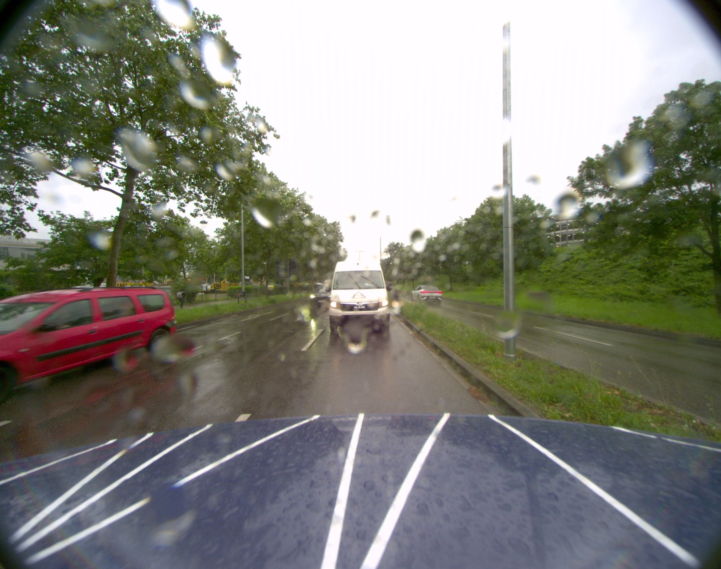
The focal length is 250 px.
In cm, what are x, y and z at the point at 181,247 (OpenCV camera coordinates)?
(-969, -215, 1360)

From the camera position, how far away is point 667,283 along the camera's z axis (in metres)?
15.4

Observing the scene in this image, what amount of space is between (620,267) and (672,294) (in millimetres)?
7456

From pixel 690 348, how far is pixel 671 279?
1141cm

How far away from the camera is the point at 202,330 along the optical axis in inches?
407

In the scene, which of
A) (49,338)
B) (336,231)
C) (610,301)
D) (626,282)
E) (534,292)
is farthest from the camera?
(336,231)

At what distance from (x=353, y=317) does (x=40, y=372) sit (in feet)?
19.8

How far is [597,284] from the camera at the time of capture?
67.5ft

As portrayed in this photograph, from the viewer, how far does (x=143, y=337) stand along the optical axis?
5.82 metres

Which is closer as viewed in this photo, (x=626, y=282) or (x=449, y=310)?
(x=449, y=310)

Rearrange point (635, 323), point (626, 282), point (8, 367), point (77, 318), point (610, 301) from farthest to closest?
point (626, 282)
point (610, 301)
point (635, 323)
point (77, 318)
point (8, 367)

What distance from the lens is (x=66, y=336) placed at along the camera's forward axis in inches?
170

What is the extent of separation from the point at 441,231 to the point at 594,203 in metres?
27.0

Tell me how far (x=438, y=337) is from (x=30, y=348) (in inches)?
304

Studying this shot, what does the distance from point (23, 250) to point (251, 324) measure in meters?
74.5

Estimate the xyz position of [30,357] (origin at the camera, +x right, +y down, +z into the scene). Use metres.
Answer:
(-5.02, 1.06, 3.83)

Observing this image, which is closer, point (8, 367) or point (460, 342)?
point (8, 367)

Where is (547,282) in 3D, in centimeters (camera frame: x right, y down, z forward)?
(1964, -48, 2686)

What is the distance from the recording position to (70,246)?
21.5 meters

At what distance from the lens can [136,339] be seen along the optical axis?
5643 millimetres

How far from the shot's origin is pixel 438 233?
39.5 m

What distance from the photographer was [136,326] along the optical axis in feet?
18.6

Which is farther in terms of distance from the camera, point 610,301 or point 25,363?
point 610,301
